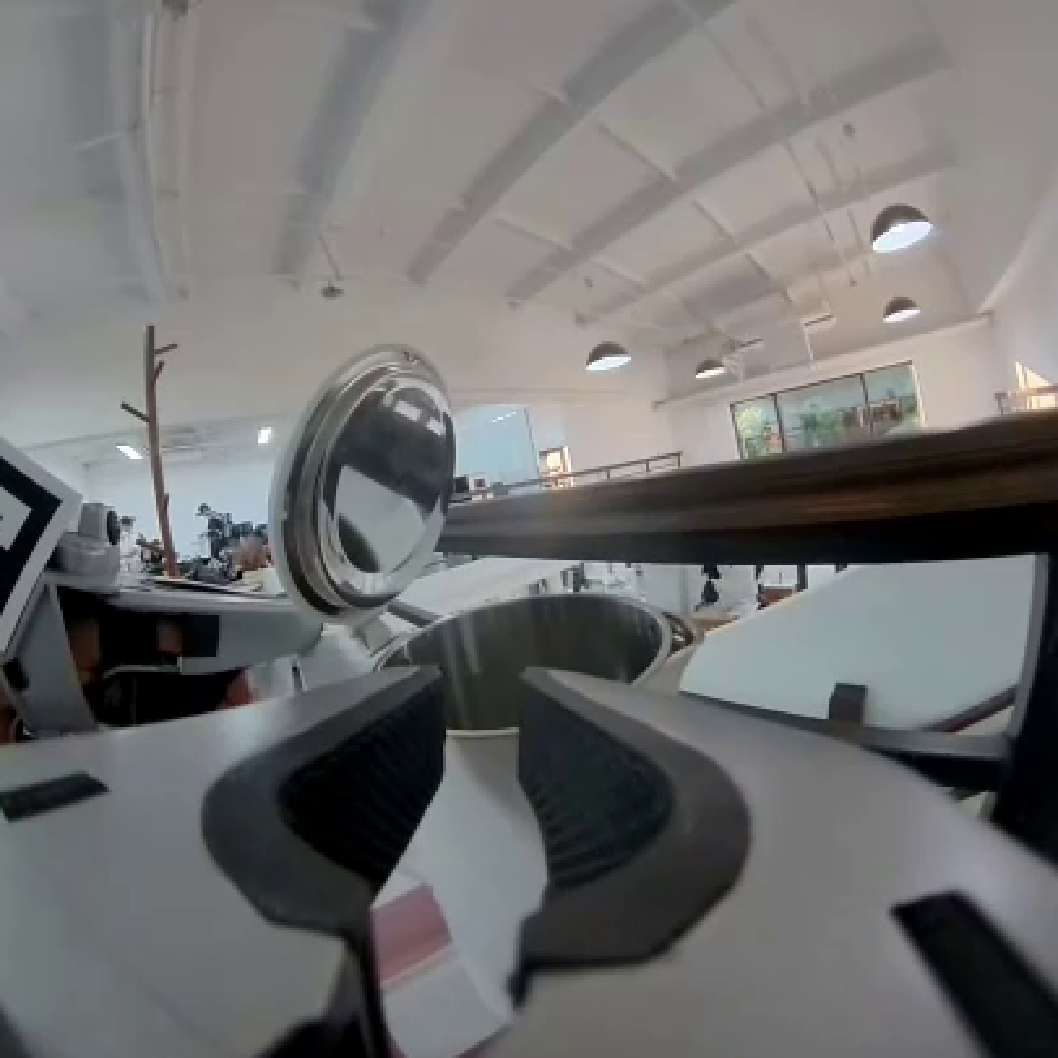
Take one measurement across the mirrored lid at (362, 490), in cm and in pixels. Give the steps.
True span ~ 11.8 cm
Edge pixels: (315, 609), (418, 352)
Span in pixels = sqrt((418 - 315)**2 + (609 - 352)**2) = 277 px
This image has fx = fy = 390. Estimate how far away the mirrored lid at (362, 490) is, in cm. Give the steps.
Distance = focal length * true span / span in pixels = 390 * 11.8 / 277 = 16.6 cm
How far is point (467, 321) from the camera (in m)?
4.724
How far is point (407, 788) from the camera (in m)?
0.084
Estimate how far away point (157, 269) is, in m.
2.625
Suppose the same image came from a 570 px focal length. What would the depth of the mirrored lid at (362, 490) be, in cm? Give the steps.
Distance = focal length * true span / span in pixels = 570 * 11.8 / 277 = 24.3 cm
